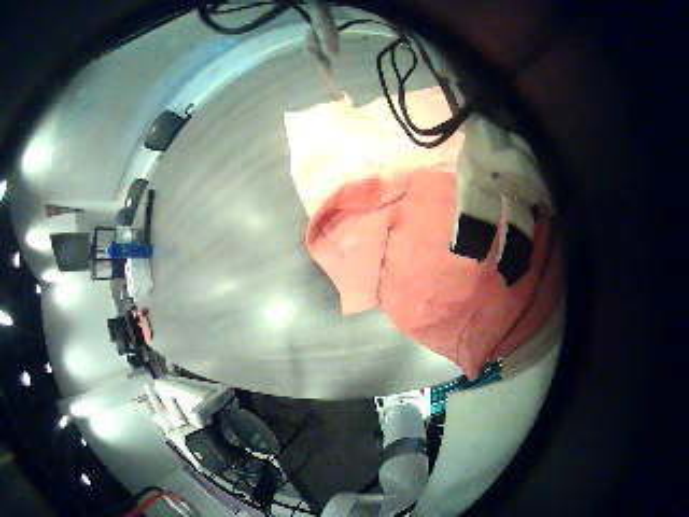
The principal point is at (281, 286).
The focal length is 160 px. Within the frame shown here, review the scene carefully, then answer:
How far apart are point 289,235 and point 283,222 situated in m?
0.030

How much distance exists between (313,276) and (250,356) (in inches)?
9.60

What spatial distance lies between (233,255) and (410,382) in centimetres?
44.3

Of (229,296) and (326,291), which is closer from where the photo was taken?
(326,291)

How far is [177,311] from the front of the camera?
537 millimetres

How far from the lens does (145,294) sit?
0.758m

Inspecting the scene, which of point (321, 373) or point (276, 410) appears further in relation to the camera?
point (276, 410)

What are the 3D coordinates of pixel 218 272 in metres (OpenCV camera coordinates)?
(-0.159, -0.037, 0.398)

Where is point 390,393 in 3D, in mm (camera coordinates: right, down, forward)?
(198, 191, 218)

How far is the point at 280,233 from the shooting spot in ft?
0.991

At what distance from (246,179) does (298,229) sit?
193mm

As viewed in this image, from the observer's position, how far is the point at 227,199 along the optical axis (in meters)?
0.368

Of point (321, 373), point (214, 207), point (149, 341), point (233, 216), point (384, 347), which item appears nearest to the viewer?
point (384, 347)

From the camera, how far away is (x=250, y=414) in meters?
0.873

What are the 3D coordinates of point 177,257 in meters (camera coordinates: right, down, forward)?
(-0.365, -0.105, 0.509)

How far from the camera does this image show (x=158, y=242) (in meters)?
0.609

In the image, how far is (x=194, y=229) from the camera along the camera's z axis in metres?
0.444

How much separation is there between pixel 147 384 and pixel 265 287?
3237mm

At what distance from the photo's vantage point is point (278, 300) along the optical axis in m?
0.316

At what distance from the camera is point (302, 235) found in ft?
0.921

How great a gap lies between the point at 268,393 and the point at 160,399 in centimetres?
302.5

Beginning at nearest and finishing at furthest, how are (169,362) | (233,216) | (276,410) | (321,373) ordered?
(321,373) < (233,216) < (276,410) < (169,362)

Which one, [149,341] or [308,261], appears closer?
[308,261]
